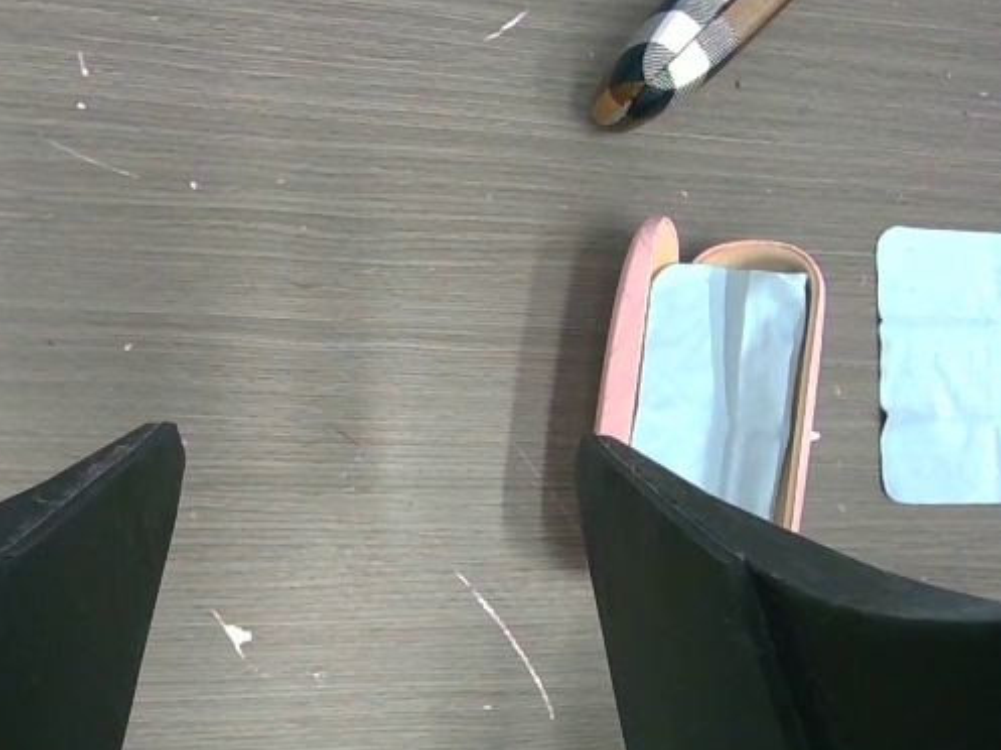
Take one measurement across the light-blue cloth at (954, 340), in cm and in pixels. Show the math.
Actual span ≈ 13.5 cm
Opposite edges: (954, 232), (954, 503)
Span in pixels = 503 − 232 = 271 px
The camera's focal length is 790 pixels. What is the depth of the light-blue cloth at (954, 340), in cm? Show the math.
Distance from the camera = focal length × actual span ÷ span in pixels = 790 × 13.5 ÷ 271 = 39.4 cm
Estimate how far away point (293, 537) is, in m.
0.332
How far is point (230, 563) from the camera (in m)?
0.327
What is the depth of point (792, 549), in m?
0.089
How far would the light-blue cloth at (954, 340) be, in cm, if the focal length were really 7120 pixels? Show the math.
Distance from the camera = focal length × actual span ÷ span in pixels = 7120 × 13.5 ÷ 271 = 354.7 cm
